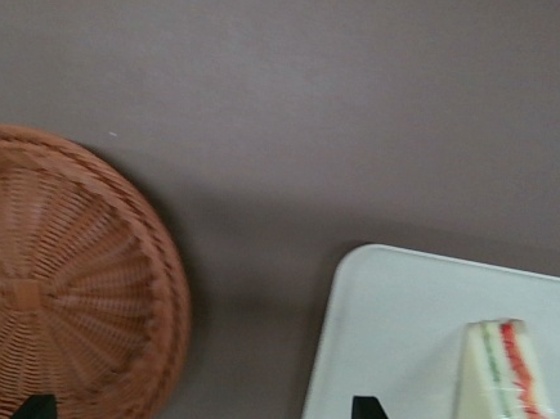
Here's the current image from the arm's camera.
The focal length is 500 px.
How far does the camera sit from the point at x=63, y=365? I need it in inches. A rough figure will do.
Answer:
17
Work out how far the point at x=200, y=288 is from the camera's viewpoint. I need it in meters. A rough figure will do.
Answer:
0.44
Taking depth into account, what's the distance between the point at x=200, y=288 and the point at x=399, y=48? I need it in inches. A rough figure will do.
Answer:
10
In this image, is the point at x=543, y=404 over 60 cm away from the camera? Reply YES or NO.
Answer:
NO
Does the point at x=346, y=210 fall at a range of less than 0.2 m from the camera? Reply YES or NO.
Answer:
NO
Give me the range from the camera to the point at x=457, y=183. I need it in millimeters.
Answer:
430
